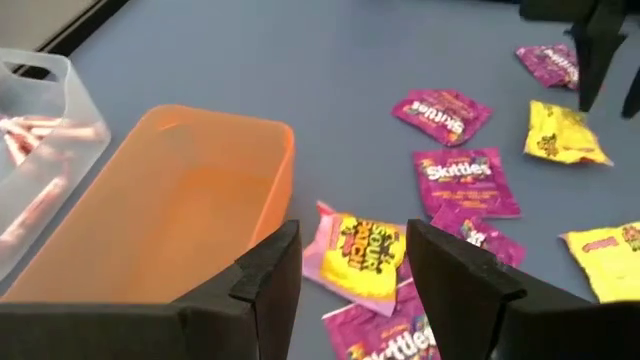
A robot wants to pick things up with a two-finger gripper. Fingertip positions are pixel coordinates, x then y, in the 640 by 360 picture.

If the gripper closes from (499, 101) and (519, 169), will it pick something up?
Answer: No

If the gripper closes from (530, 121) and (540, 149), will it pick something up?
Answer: No

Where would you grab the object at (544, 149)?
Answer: [[511, 121], [609, 148]]

